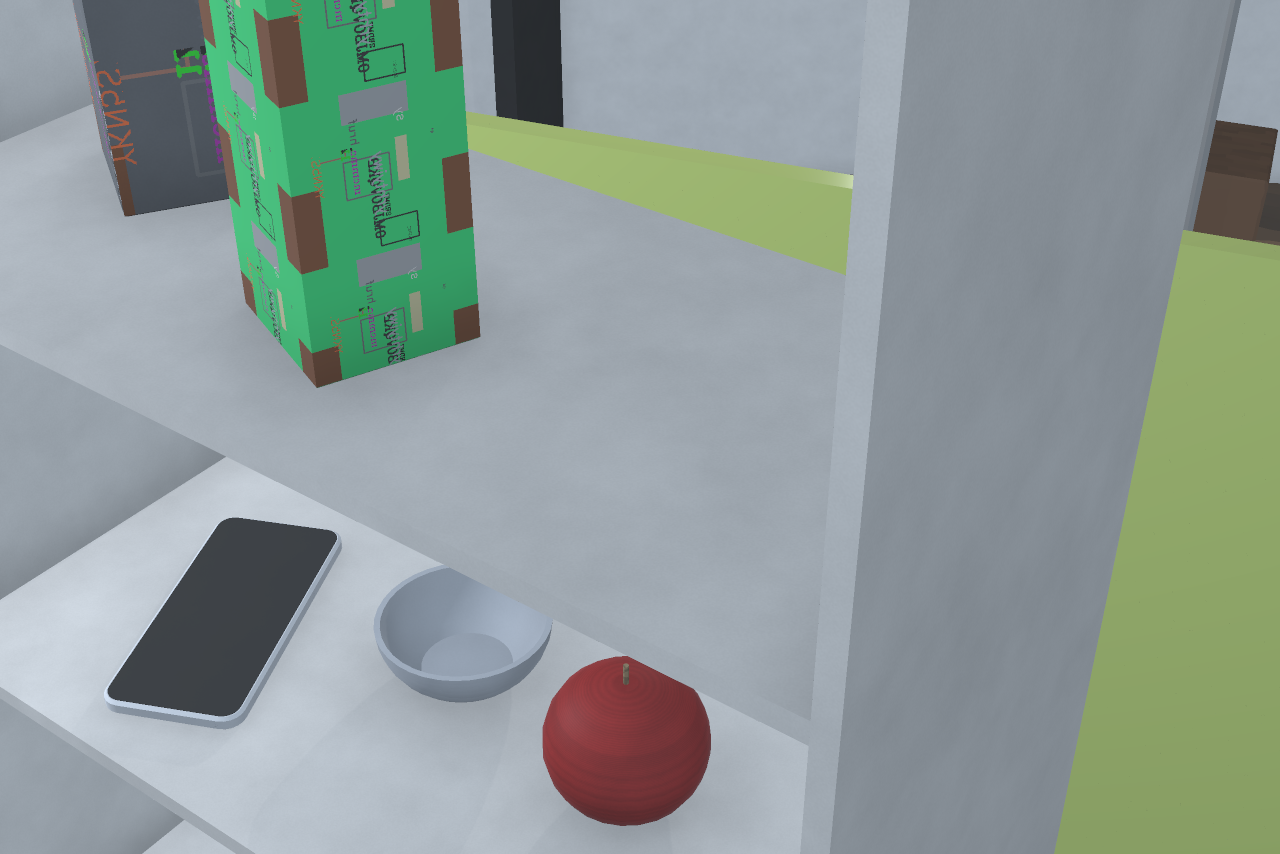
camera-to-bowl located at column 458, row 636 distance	85.1 centimeters
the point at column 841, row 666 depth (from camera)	45.6 centimeters
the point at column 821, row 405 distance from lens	60.5 centimeters
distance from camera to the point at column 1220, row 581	119.0 centimeters
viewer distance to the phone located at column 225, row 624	85.2 centimeters
